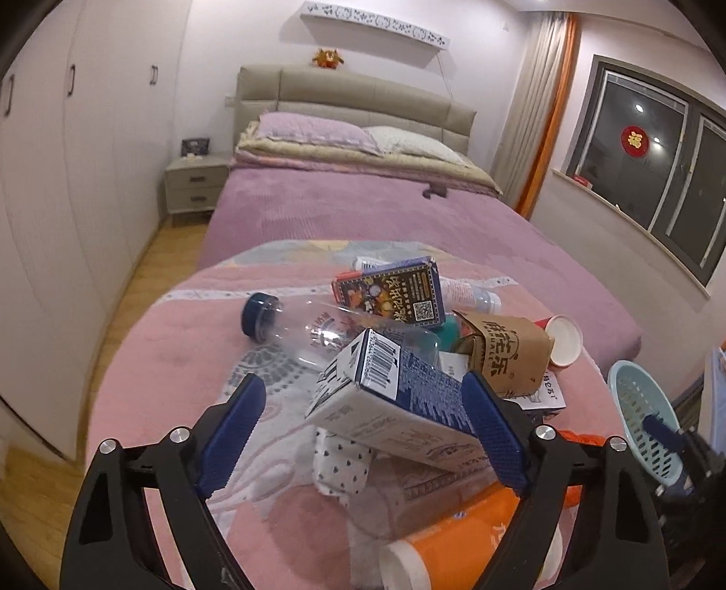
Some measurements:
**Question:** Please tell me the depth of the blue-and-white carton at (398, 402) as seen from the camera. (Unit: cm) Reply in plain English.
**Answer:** Along the camera's viewing axis, the blue-and-white carton at (398, 402) is 12.3 centimetres out.

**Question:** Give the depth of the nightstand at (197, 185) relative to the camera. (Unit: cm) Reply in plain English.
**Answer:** From where the picture was taken, the nightstand at (197, 185) is about 155.5 centimetres away.

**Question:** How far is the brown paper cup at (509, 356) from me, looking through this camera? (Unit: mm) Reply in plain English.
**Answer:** The range from the camera to the brown paper cup at (509, 356) is 188 millimetres.

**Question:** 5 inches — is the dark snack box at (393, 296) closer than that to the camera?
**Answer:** nope

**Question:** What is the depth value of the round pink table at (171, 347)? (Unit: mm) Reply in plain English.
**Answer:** The round pink table at (171, 347) appears at a camera distance of 206 millimetres.

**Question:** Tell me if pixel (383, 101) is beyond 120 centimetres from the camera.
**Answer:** yep

